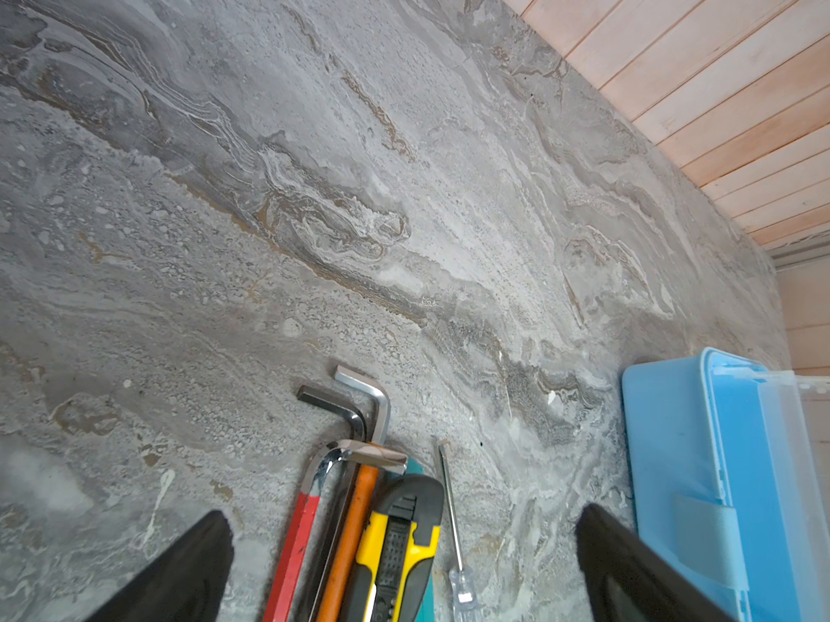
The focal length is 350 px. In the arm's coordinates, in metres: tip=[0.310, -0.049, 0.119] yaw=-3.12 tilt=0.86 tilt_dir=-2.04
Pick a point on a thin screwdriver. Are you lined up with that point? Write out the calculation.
Thin screwdriver: pixel (467, 608)
Going straight down, the gripper lands at: (300, 481)
Error right in the image: about 0.111 m
Error up in the image: about -0.078 m
Image right, in the arm's axes = (cos(yaw), sin(yaw)) = (cos(-3.12), sin(-3.12)) = (-1.000, -0.022)
Image up, in the arm's axes = (-sin(yaw), cos(yaw)) = (0.022, -1.000)
Move = error right * image right + error up * image up = 0.111 * (-1.000, -0.022) + (-0.078) * (0.022, -1.000) = (-0.113, 0.076) m
New position = tip + move = (0.310, -0.049) + (-0.113, 0.076) = (0.197, 0.027) m
Length of the move = sqrt((-0.113)^2 + 0.076^2) = 0.136 m
Lined up (within 0.02 m)? 0.136 >= 0.02, so no
